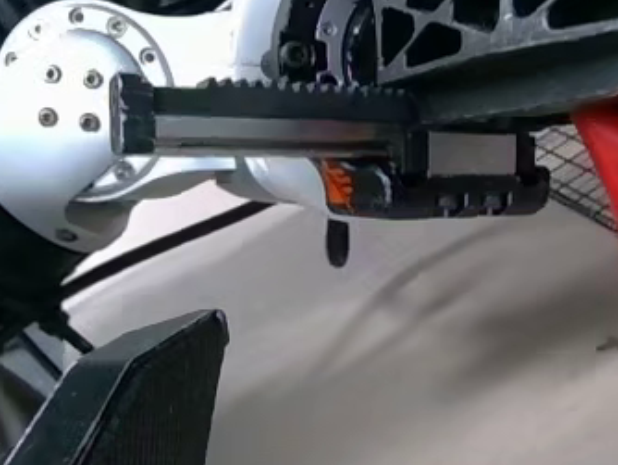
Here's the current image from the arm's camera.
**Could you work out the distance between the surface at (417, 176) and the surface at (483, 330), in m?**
roughly 0.129 metres

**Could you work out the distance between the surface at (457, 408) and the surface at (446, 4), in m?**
roughly 0.151 metres

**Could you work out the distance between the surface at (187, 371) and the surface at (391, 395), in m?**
roughly 0.160 metres

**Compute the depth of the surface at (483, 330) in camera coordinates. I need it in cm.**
roughly 24.2 centimetres

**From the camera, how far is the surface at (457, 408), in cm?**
roughly 22.2 centimetres

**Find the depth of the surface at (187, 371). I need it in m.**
roughly 0.089 metres

